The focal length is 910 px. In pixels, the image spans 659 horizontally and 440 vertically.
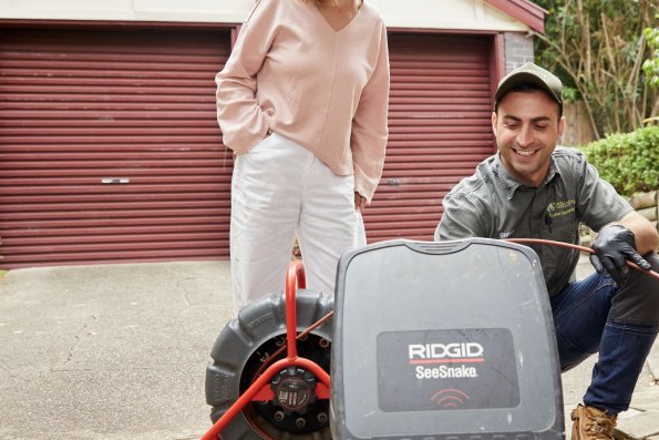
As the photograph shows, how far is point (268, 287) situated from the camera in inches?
119

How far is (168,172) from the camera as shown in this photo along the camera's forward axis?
1012 centimetres

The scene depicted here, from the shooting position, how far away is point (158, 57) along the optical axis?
10107 mm

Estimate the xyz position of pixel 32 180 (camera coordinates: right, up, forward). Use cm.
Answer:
(-306, 42, 985)

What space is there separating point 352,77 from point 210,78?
7.36 meters

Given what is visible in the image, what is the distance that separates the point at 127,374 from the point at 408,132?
6679 millimetres

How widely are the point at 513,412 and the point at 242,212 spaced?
5.17ft

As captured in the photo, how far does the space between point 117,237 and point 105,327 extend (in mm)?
4215

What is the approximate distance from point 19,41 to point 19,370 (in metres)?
5.99

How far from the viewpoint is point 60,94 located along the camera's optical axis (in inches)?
388

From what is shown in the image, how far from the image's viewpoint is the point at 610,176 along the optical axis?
8.98 m

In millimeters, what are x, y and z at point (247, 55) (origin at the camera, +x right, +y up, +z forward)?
(-263, 533, 2998)

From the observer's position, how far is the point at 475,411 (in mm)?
1613

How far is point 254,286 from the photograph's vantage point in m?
3.00

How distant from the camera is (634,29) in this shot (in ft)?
45.6

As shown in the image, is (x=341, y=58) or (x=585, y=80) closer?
(x=341, y=58)

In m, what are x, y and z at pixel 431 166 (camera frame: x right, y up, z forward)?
(1.22, 0.63, 10.84)

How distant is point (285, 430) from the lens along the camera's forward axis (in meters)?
2.70

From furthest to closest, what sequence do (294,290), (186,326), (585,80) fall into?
(585,80), (186,326), (294,290)

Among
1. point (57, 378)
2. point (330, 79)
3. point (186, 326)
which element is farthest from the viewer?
point (186, 326)

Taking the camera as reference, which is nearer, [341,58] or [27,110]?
[341,58]

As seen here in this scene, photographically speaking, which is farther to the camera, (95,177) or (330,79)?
(95,177)

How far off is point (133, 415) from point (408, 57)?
24.7ft
